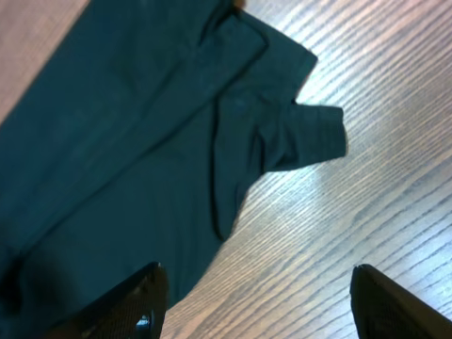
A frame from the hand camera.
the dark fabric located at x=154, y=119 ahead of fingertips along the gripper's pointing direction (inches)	8.3
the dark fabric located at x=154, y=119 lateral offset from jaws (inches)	3.9 to the left
